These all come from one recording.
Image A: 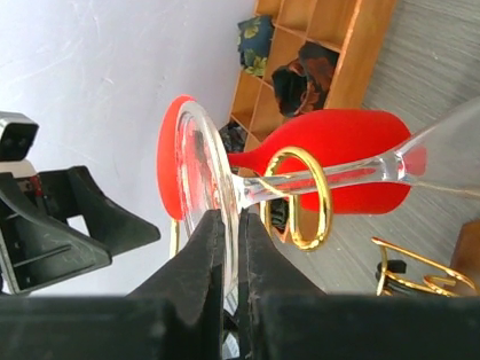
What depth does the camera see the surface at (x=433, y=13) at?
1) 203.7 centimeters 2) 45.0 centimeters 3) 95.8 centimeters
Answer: 2) 45.0 centimeters
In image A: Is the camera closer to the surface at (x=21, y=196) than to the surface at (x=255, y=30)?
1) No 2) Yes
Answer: 2) Yes
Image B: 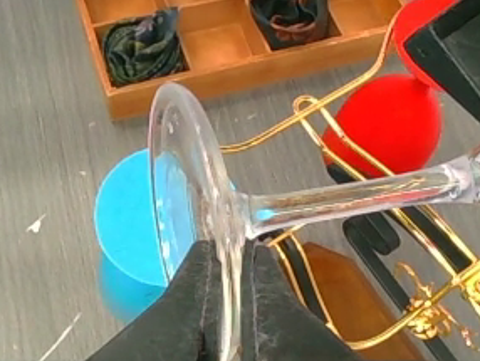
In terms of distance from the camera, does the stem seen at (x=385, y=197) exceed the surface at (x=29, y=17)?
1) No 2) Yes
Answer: 1) No
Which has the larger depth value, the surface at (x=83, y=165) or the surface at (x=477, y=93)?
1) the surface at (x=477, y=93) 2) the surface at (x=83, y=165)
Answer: 2) the surface at (x=83, y=165)
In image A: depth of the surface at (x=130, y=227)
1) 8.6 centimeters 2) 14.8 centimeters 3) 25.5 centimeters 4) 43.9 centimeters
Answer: 4) 43.9 centimeters
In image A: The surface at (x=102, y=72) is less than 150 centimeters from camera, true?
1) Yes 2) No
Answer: 1) Yes
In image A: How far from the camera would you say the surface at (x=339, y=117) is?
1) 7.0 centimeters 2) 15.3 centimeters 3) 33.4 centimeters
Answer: 3) 33.4 centimeters
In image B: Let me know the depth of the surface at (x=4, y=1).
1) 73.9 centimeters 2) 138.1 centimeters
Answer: 1) 73.9 centimeters
